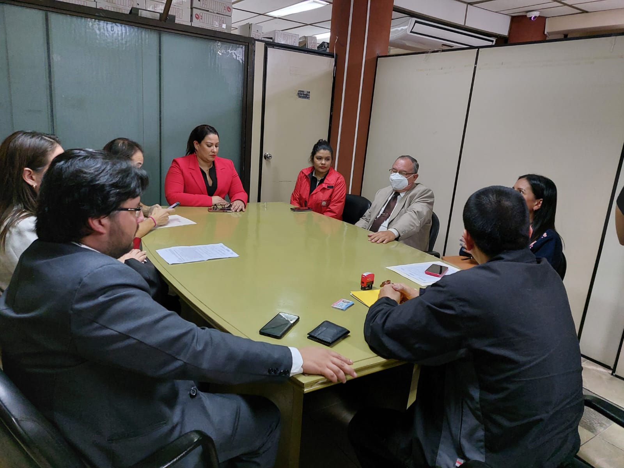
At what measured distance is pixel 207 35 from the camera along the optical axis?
3713mm

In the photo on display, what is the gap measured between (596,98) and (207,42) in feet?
10.1

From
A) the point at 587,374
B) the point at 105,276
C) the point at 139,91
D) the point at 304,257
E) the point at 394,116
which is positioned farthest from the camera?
the point at 394,116

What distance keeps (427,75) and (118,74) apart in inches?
106

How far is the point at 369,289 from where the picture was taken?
5.75 ft

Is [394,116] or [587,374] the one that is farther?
[394,116]

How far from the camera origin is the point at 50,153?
5.55ft

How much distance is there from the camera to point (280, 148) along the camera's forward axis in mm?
4379

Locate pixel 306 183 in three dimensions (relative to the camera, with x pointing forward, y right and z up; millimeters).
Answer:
(3609, -49, 433)

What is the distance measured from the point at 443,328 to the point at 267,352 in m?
0.48

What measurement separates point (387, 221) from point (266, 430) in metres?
1.98

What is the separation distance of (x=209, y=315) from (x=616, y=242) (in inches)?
100

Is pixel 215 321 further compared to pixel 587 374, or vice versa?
pixel 587 374

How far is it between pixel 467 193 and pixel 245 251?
222 centimetres

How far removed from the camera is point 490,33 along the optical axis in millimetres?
6020

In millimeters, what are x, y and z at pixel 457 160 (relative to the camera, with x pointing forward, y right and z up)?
(3617, 1261, 636)

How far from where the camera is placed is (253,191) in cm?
438

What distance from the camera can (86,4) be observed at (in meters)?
3.18

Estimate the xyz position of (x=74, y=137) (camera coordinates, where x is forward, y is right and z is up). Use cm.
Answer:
(337, -191, 78)

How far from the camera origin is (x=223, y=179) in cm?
335

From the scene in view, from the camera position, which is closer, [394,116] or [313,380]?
[313,380]

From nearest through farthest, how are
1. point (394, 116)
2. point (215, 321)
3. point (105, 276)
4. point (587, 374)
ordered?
point (105, 276), point (215, 321), point (587, 374), point (394, 116)

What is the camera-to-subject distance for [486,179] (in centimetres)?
340
